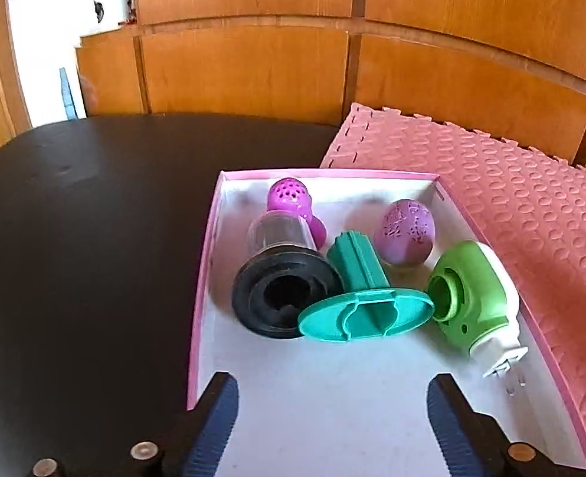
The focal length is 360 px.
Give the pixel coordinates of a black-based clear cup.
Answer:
[284,278]

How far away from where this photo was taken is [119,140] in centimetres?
53.4

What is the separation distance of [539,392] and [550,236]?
0.666 feet

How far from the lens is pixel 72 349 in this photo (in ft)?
0.76

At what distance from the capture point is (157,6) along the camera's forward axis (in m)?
0.50

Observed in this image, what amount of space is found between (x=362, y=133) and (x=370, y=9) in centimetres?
19.5

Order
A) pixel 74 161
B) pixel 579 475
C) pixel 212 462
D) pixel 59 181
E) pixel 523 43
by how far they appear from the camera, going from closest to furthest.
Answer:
pixel 579 475 < pixel 212 462 < pixel 523 43 < pixel 59 181 < pixel 74 161

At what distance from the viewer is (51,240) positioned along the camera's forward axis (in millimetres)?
340

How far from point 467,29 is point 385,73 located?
0.459ft

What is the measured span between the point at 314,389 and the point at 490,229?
22.5 centimetres

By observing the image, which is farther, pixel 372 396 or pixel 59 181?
pixel 59 181

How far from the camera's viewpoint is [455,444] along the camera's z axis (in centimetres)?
7.8

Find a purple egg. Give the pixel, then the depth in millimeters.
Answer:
(405, 230), 237 millimeters

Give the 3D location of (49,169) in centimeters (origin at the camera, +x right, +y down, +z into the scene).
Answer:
(-39.4, -12.2, 48.4)

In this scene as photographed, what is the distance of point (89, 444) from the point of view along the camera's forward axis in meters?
0.17

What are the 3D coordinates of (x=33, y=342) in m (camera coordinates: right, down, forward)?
(-0.221, 0.077, 0.238)

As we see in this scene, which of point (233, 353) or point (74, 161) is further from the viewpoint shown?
point (74, 161)

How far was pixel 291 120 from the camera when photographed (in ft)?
1.78

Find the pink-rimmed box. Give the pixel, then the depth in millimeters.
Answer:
(202, 319), 186 millimeters

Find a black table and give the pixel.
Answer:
[39,248]

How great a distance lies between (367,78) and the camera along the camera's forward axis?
49.6 centimetres
